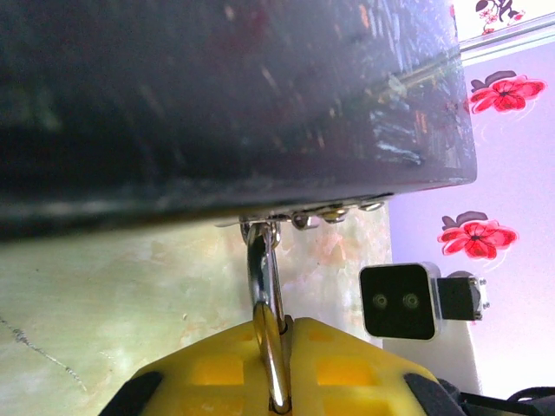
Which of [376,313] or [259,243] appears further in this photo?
[376,313]

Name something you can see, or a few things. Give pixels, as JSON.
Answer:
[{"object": "silver shackle", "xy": [265, 286]}]

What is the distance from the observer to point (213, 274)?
0.557 ft

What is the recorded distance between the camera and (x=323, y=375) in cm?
6.9

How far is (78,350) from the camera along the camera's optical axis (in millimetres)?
107

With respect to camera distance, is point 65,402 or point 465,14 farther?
point 465,14

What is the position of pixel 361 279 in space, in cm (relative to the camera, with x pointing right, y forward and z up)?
(5.2, 21.0, -4.4)

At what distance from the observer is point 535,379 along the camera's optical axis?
20.26 inches

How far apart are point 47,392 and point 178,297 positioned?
0.06 meters

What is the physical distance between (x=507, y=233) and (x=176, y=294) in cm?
61.2

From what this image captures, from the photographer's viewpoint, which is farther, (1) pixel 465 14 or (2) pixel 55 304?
(1) pixel 465 14

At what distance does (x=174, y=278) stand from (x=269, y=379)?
0.10 meters

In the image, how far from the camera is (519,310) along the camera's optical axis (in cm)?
54.3

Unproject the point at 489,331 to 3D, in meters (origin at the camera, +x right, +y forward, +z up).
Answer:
(0.348, 0.554, -0.203)

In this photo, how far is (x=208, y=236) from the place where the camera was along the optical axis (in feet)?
0.56

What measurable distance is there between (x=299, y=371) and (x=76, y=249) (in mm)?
86

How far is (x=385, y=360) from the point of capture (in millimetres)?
67

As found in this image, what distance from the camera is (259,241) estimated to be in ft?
0.24
